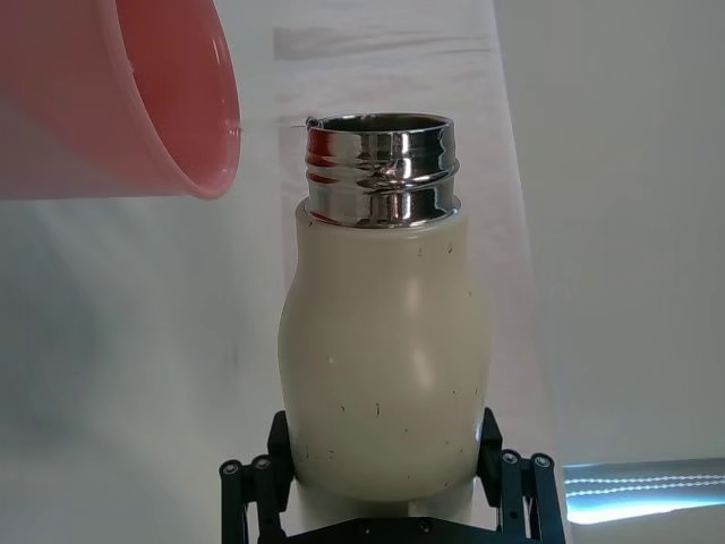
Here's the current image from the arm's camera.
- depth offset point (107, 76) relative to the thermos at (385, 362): -46 mm
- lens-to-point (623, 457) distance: 713 mm
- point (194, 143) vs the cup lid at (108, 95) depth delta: 55 mm
